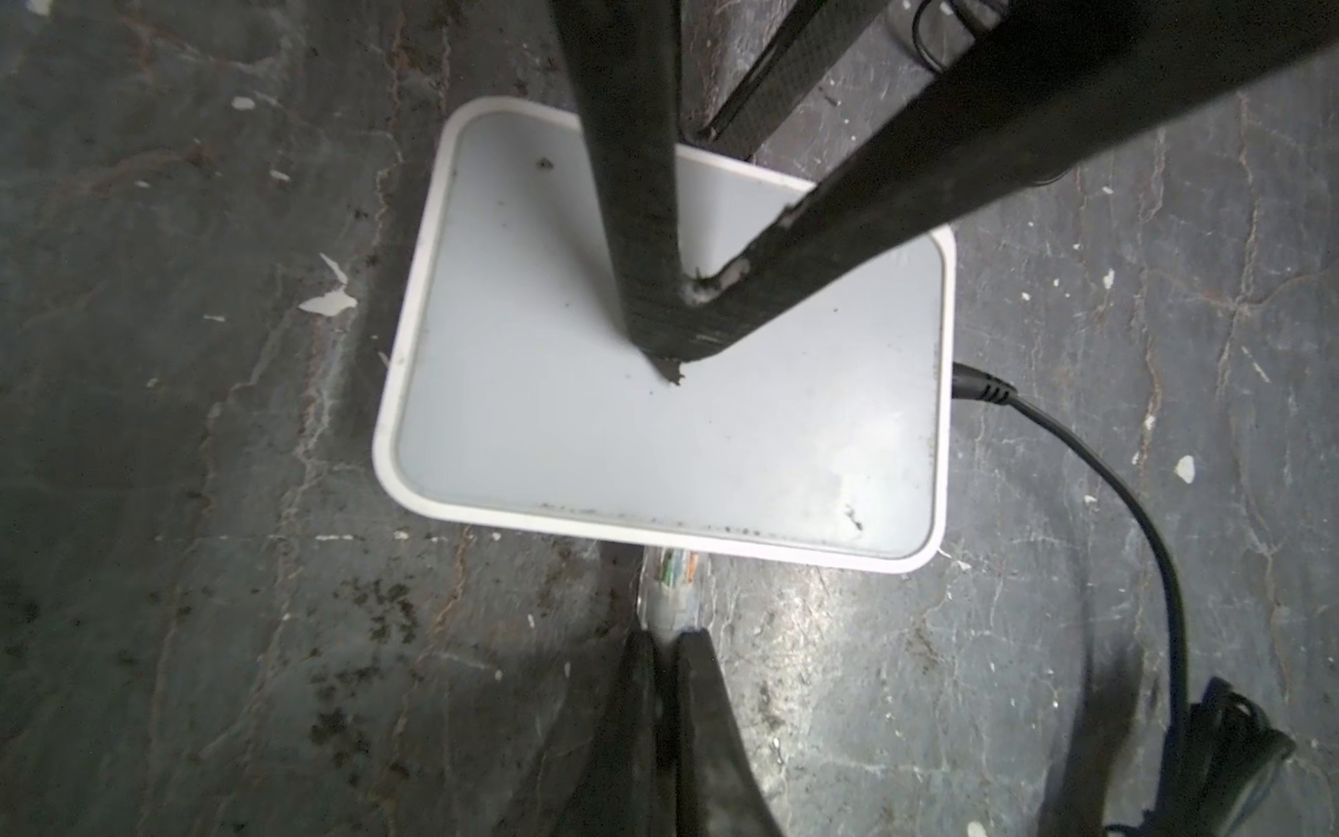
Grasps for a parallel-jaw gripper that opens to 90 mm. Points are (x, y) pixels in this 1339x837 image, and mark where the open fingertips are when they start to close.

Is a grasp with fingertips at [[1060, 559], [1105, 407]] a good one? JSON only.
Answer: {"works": true}

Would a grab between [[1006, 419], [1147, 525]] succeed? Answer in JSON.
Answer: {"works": false, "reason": "slips"}

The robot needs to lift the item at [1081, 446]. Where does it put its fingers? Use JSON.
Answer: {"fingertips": [[1061, 519], [1099, 431]]}

